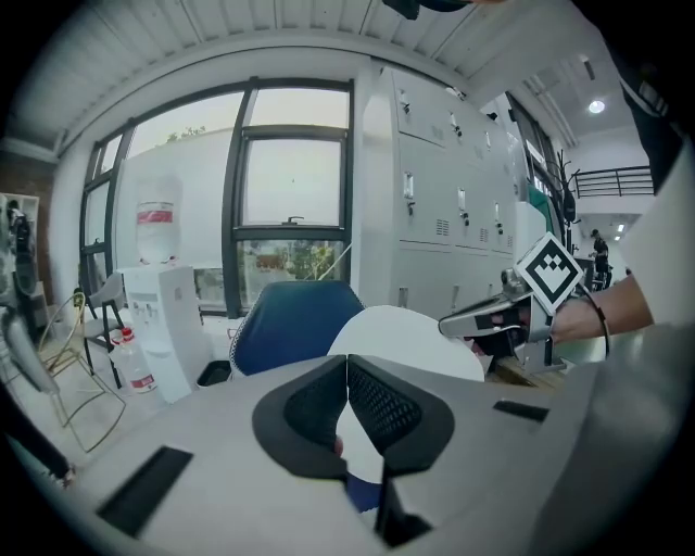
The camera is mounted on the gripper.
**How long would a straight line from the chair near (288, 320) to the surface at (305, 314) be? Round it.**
2 inches

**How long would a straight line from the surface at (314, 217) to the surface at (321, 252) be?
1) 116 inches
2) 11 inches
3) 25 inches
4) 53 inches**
2

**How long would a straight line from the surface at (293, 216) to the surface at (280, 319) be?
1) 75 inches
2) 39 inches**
2

